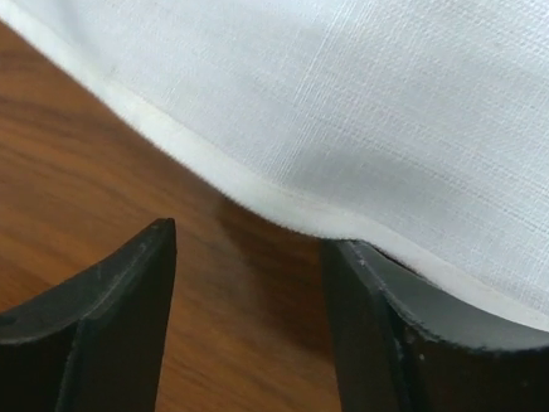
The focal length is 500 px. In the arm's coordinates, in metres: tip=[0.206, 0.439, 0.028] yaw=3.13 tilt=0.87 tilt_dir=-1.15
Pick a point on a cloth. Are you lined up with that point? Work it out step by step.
Cloth: pixel (387, 51)
Spot straight below the gripper: (264, 223)
Gap right in the picture: about 0.038 m
Gap up in the picture: about 0.052 m
Picture right, in the arm's axes = (cos(yaw), sin(yaw)) = (cos(3.13), sin(3.13)) = (-1.000, 0.012)
Picture up, in the arm's axes = (-sin(yaw), cos(yaw)) = (-0.012, -1.000)
Move = gap right * picture right + gap up * picture up = 0.038 * (-1.000, 0.012) + 0.052 * (-0.012, -1.000) = (-0.039, -0.052) m
Goal = tip + move = (0.206, 0.439) + (-0.039, -0.052) = (0.167, 0.387) m
Length of the move = sqrt((-0.039)^2 + (-0.052)^2) = 0.065 m
Lined up (within 0.02 m)? 0.065 >= 0.02, so no
